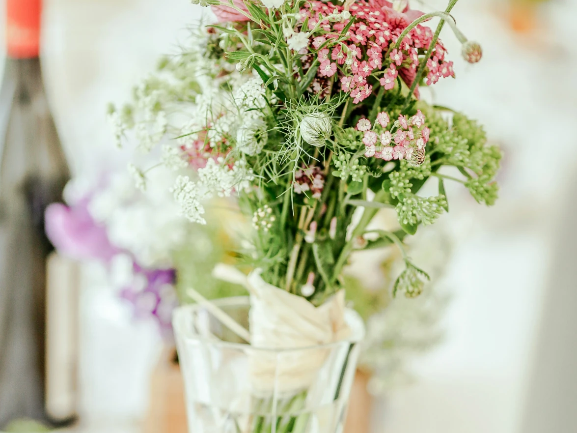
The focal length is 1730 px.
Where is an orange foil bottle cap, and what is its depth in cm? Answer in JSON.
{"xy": [23, 2], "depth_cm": 104.2}
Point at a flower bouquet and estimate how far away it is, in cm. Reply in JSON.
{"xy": [298, 174], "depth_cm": 77.3}
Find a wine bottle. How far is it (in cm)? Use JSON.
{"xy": [21, 239], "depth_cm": 109.2}
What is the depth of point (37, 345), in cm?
108.4
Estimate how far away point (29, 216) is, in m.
1.099
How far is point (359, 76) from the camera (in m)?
0.734
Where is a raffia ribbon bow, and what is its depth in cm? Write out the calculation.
Position in the image: (287, 333)
Edge pixels: (252, 271), (312, 381)
Size in pixels = √((312 − 252)² + (381 − 271)²) = 125 px
Physical size ≈ 6.0 cm
Depth = focal length × physical size / size in pixels = 1730 × 6.0 / 125 = 83.0 cm
